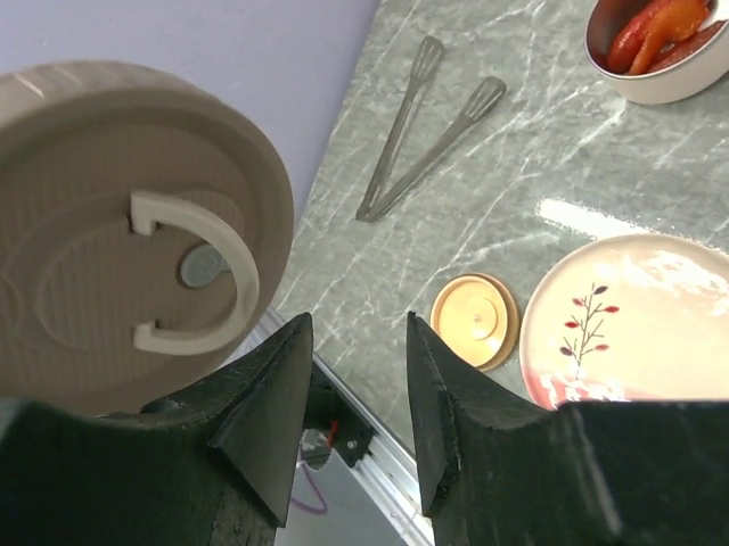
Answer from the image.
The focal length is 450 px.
- gripper advance to level with the food @ (x=666, y=25): 0.330 metres
- end effector approach distance the tan lid @ (x=474, y=315): 0.206 metres
- the tan lid @ (x=474, y=315) left/right of gripper: right
- sideways move to the food @ (x=666, y=25): right 0.258 metres
